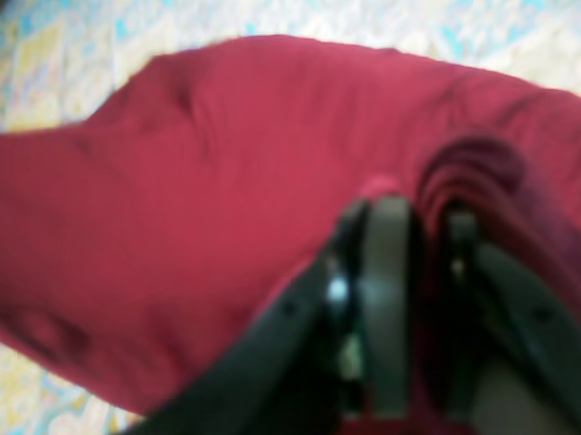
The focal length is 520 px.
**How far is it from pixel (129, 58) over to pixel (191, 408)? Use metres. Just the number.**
0.700

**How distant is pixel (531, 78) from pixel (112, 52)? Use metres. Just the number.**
0.544

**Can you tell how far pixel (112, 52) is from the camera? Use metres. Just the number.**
0.740

